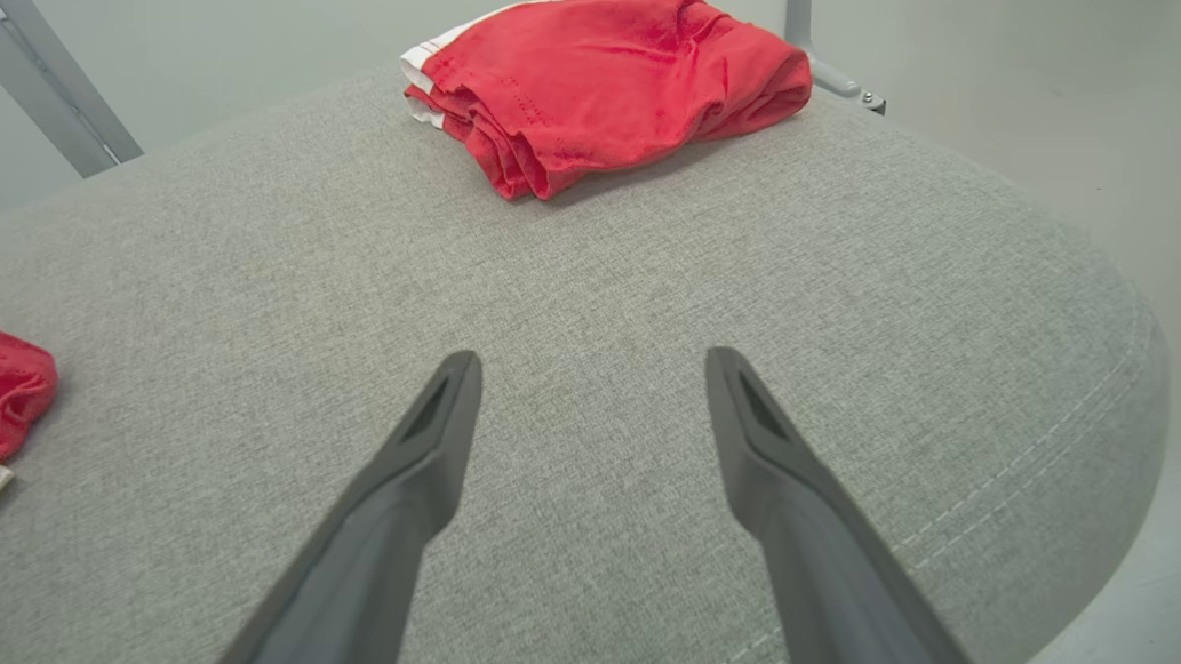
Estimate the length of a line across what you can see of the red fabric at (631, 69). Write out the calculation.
Real size: about 16.6 cm
Edge pixels: (446, 130), (758, 28)
Size in the image = sqrt((758 - 446)^2 + (130 - 28)^2) = 328 px
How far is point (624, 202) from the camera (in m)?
0.245
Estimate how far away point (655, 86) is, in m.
0.269
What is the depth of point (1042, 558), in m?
0.167
